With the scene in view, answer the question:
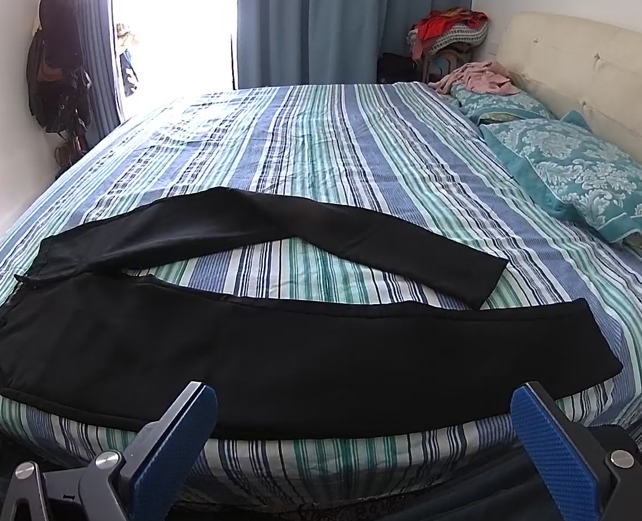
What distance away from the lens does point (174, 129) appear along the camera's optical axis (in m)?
1.14

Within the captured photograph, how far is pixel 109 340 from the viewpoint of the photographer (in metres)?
0.36

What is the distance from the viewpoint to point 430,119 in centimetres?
115.0

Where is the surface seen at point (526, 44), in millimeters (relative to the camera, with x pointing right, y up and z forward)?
(875, 1002, 1130)

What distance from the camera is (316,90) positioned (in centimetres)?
155.2

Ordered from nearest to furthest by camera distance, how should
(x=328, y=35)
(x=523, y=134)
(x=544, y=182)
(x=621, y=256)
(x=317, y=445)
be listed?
(x=317, y=445), (x=621, y=256), (x=544, y=182), (x=523, y=134), (x=328, y=35)

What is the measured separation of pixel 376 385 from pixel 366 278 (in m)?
0.17

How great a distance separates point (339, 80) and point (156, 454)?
8.364 feet

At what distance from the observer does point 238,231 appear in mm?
553

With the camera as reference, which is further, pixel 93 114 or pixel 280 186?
pixel 93 114

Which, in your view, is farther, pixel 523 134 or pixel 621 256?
pixel 523 134

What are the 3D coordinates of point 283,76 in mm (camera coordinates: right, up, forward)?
(-306, 1361, 2306)

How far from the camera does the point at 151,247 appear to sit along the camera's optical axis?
1.620 ft

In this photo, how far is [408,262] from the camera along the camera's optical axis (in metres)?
0.48

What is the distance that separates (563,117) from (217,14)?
278.5 cm

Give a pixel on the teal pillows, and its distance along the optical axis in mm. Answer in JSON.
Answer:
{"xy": [600, 179], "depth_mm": 524}

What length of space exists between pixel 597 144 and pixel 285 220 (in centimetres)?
83.2

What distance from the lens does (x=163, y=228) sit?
1.827ft
